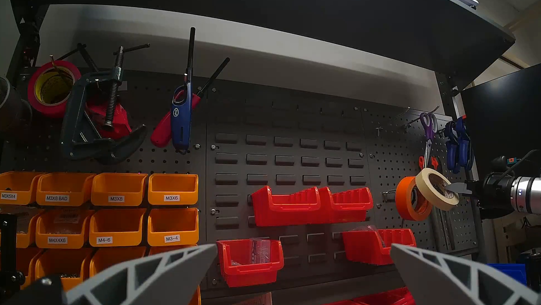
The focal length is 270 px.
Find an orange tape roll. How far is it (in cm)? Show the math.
Location: (412, 205)
Edges: (399, 183), (422, 220)
Size in pixels = sqrt((422 - 399)^2 + (220 - 183)^2) = 44 px
Actual size ≈ 11.5 cm
Depth = focal length * actual size / size in pixels = 270 * 11.5 / 44 = 70.6 cm
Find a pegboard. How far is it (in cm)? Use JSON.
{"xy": [291, 140], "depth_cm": 71.5}
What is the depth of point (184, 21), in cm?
79.1
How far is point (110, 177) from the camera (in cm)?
50.2
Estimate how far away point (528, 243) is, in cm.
116.4
